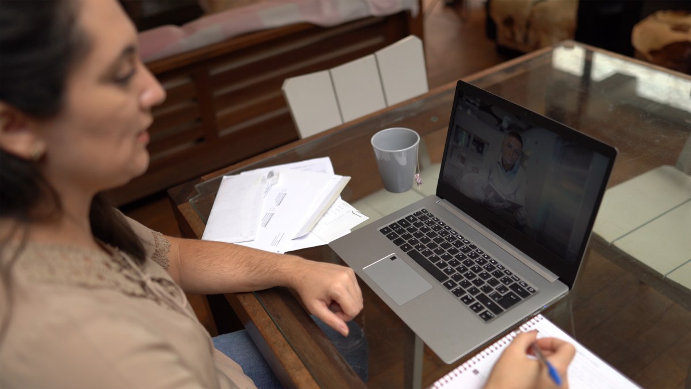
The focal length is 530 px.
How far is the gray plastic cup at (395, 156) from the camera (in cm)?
116.7
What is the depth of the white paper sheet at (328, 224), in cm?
107.5
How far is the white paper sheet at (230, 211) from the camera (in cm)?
116.0
